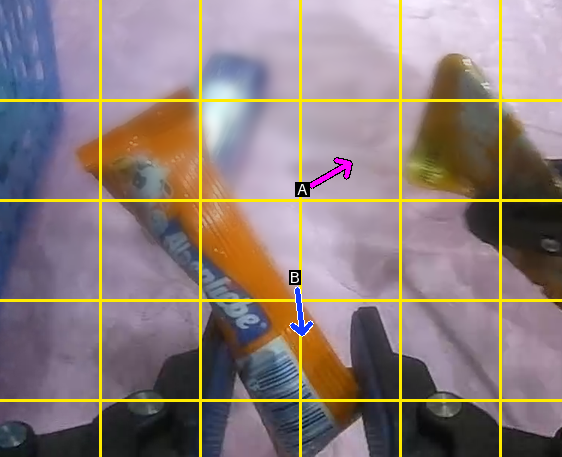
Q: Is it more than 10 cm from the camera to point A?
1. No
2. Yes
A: 2
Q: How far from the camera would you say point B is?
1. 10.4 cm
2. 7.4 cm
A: 1
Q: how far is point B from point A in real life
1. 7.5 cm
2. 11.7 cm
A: 2
